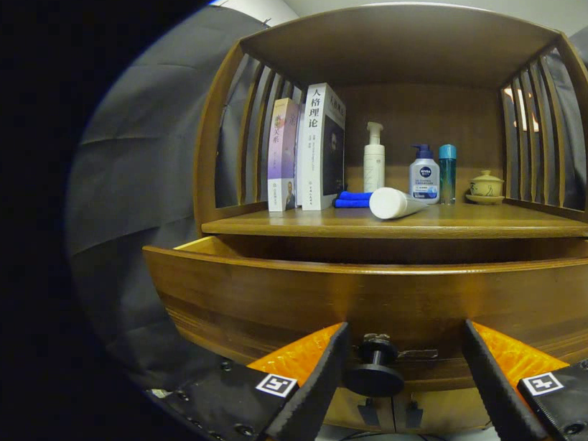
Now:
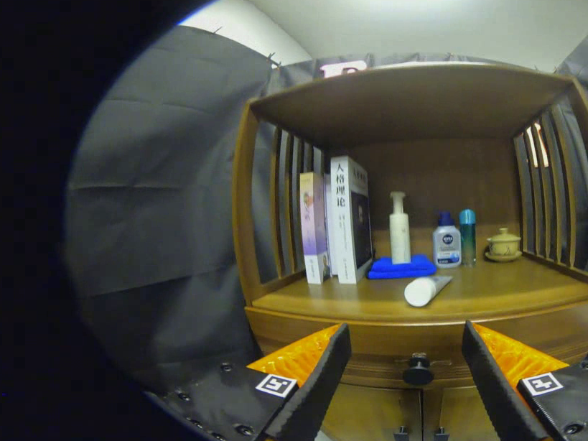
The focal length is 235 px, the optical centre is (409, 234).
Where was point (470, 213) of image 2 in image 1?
[451, 148]
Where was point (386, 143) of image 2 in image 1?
[369, 85]
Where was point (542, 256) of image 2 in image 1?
[527, 201]
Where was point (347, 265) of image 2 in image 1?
[312, 189]
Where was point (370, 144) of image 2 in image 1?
[352, 85]
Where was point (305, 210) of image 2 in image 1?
[274, 133]
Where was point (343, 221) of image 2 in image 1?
[313, 142]
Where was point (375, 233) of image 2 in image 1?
[349, 169]
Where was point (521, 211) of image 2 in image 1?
[505, 159]
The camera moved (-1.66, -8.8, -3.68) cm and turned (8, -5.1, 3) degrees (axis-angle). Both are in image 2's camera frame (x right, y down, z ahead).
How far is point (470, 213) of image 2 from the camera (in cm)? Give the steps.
Match in image 1: (451, 148)
Lens distortion: too large to triangulate
Depth ≈ 50.5 cm
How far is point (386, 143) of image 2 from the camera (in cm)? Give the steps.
Match in image 1: (369, 85)
Lens distortion: too large to triangulate
Depth ≈ 60.5 cm
